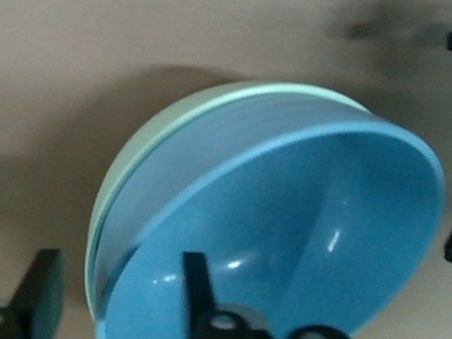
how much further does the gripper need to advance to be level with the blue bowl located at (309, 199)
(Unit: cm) 6.5
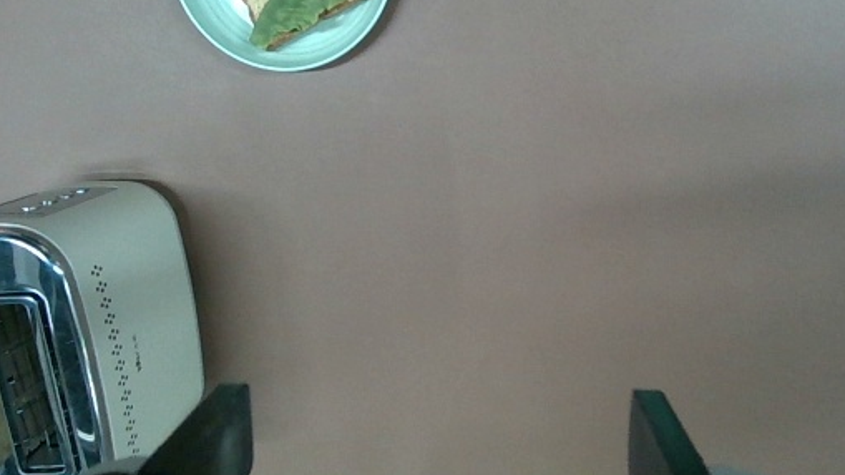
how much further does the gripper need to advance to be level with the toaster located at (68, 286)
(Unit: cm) 29.5
